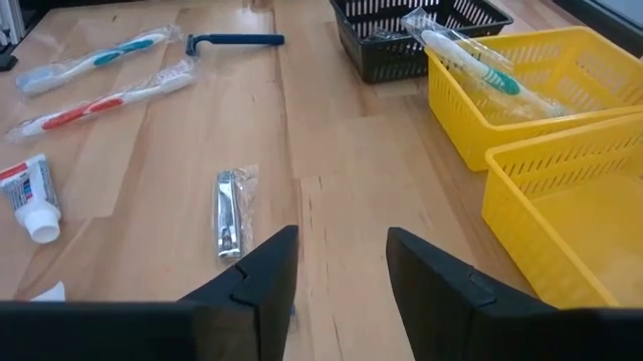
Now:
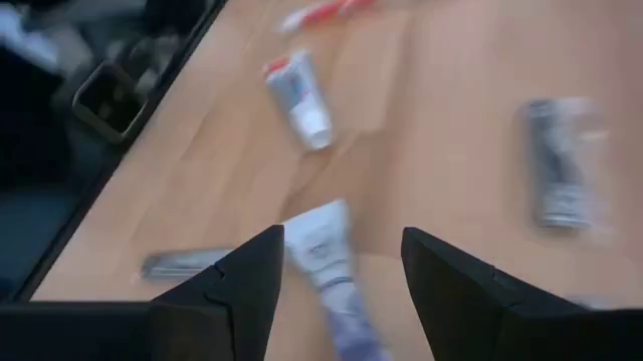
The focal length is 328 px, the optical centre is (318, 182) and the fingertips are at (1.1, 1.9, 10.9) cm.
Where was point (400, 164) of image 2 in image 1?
[126, 239]
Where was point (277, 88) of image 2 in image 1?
[8, 193]
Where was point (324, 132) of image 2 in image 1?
[50, 227]
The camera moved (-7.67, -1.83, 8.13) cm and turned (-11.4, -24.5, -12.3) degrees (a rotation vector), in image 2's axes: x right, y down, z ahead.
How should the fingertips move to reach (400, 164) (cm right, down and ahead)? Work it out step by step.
In image 1: (126, 239)
Lens distortion: small
Corrected for the turn = (126, 239) rotated by (11.4, 24.5, 12.3) degrees = (284, 147)
Disparity in x = 284 - 400 = -116 px
Pixels from centre = 284 - 318 = -34 px
Depth = (focal length * move right - pixels from centre * move ahead) / disparity = (328 * (-7.67) - (-34) * 8.13) / (-116) = (-2515.76 - (-276.42)) / (-116) = -2239.34 / (-116) = 19.3 cm
Right of the camera = (x - centre x) * depth / focal length = (400 - 318) * 19.3 / 328 = 4.8 cm
Down from the camera = (y - centre y) * depth / focal length = (164 - 182) * 19.3 / 328 = -1.1 cm
Offset = (right, down, depth) - fingertips = (4.8, -1.1, 19.3) - (1.1, 1.9, 10.9) = (3.7, -3.0, 8.4) cm
Would the fingertips close on that exact spot? no
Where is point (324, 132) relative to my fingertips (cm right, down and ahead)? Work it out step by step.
In image 1: (50, 227)
Lens distortion: small
Corrected for the turn = (50, 227) rotated by (11.4, 24.5, 12.3) degrees = (234, 125)
Disparity in x = 234 - 324 = -90 px
Pixels from centre = 234 - 318 = -84 px
Depth = (focal length * move right - pixels from centre * move ahead) / disparity = (328 * (-7.67) - (-84) * 8.13) / (-90) = (-2515.76 - (-682.92)) / (-90) = -1832.84 / (-90) = 20.4 cm
Right of the camera = (x - centre x) * depth / focal length = (324 - 318) * 20.4 / 328 = 0.4 cm
Down from the camera = (y - centre y) * depth / focal length = (132 - 182) * 20.4 / 328 = -3.1 cm
Offset = (right, down, depth) - fingertips = (0.4, -3.1, 20.4) - (1.1, 1.9, 10.9) = (-0.7, -5.0, 9.5) cm
Would the fingertips close on that exact spot? no
